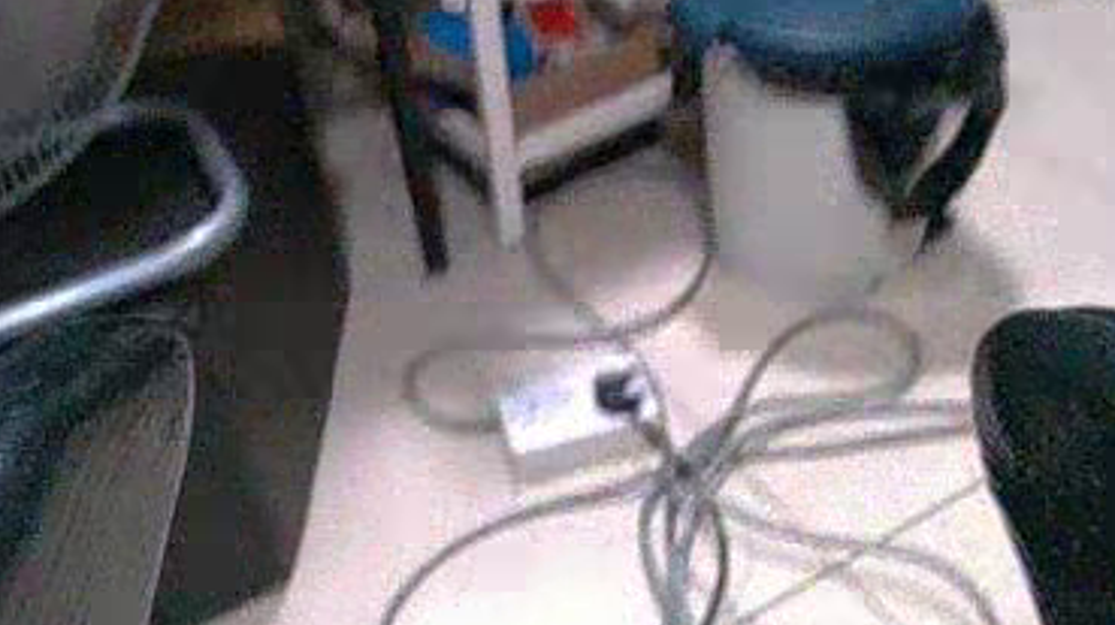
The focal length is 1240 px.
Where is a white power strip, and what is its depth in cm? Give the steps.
Pixel: (569, 421)
Opposite edges: (506, 436), (655, 398)
Apparent size = √((655 − 506)² + (436 − 398)²) = 154 px
True size ≈ 13.4 cm
Depth = focal length × true size ÷ apparent size = 1240 × 13.4 ÷ 154 = 107.9 cm
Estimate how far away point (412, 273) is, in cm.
125.9
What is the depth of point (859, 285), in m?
1.141
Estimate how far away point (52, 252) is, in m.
0.802
